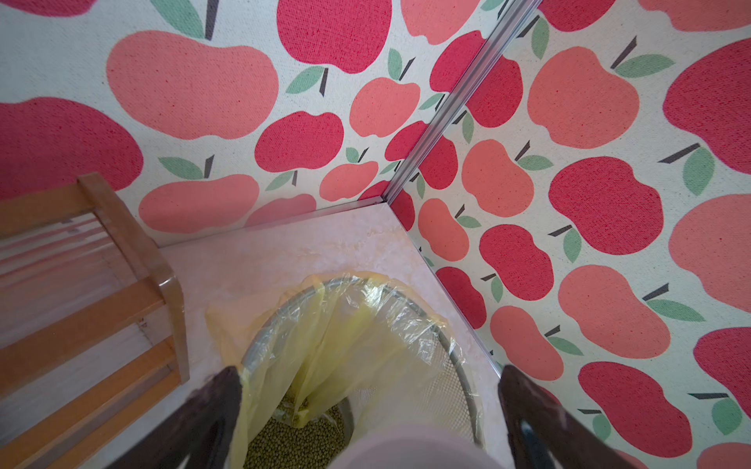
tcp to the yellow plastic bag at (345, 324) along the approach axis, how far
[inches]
5.8

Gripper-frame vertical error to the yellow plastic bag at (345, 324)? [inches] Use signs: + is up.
-5.0

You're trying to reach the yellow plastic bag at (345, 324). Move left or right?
left

